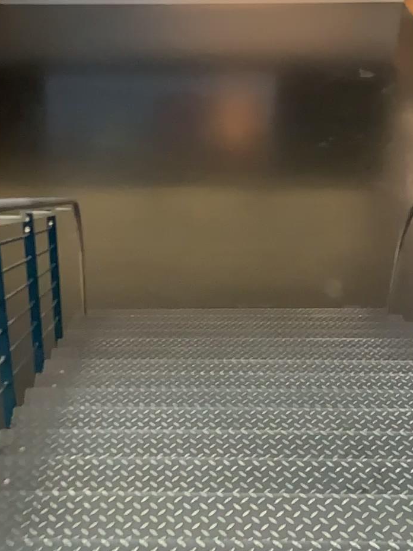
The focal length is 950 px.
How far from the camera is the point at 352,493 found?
2.71 metres

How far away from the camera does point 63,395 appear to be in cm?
377

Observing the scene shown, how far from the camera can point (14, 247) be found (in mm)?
3850

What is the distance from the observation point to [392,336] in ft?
16.7

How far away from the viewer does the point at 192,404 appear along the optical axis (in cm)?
364

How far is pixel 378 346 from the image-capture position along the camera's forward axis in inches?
191

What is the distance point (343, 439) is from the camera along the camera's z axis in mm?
3241

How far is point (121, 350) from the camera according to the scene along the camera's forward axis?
461 centimetres

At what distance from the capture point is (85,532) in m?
2.41
